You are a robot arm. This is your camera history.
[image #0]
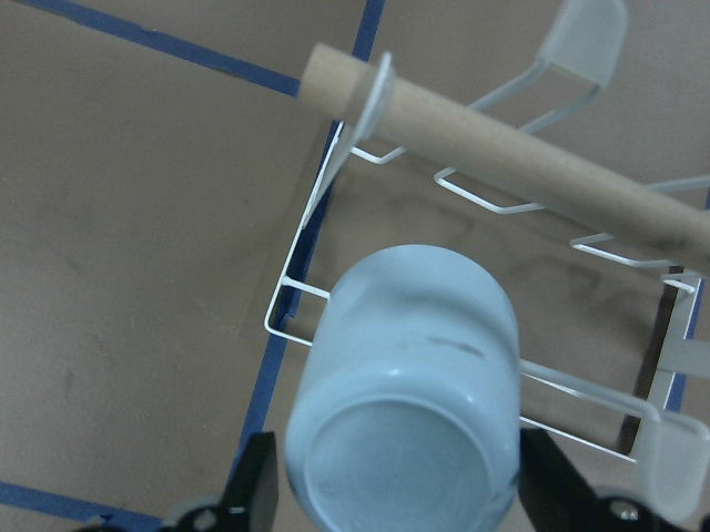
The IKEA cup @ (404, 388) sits 11.6 cm from the camera.
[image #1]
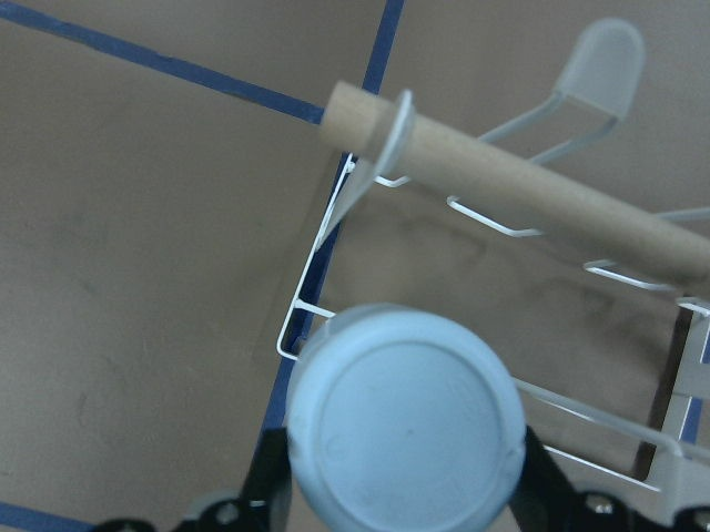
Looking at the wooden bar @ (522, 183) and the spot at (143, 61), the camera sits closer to the wooden bar @ (522, 183).
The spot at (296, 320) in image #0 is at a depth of 27.0 cm.
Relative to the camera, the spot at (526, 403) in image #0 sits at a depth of 28.7 cm.
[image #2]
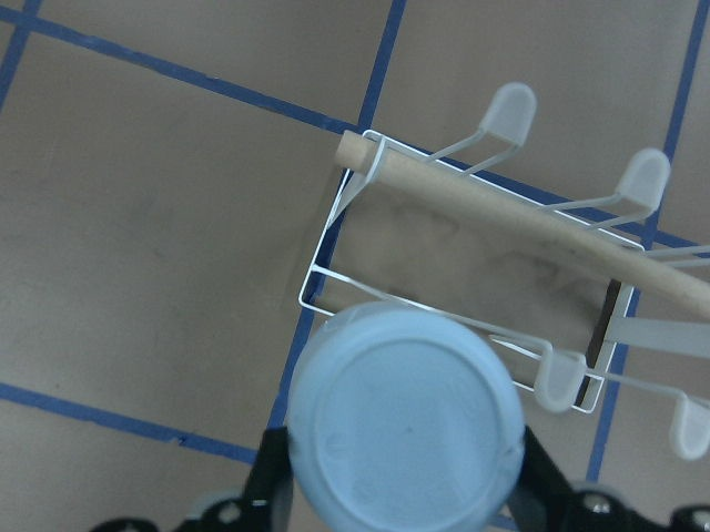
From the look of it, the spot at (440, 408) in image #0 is 11.5 cm from the camera.
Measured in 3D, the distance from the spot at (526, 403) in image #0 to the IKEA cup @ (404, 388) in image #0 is 19.6 cm.
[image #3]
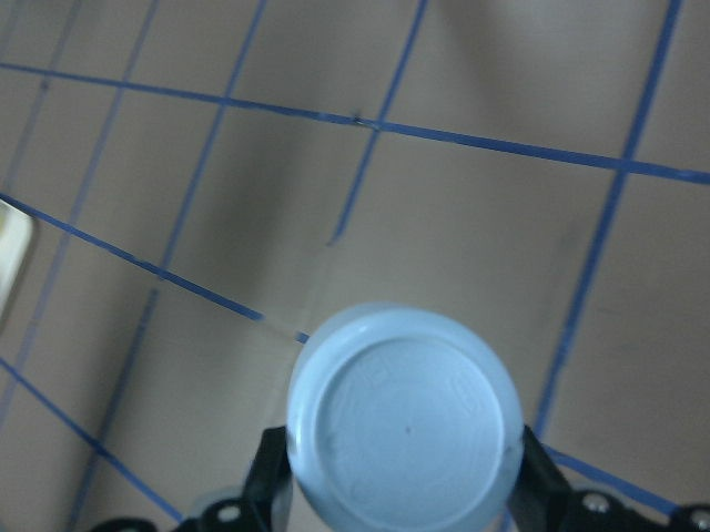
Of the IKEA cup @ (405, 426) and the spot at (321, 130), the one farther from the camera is the spot at (321, 130).
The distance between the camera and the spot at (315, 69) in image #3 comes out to 60.8 cm.
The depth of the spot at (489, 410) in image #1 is 13.2 cm.
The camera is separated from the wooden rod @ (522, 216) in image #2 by 19.7 cm.
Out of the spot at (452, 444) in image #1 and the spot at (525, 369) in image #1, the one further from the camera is the spot at (525, 369) in image #1.
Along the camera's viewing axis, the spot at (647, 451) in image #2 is 38.4 cm out.
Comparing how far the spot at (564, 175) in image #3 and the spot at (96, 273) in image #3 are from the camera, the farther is the spot at (96, 273) in image #3.
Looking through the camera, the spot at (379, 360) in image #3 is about 12.5 cm away.
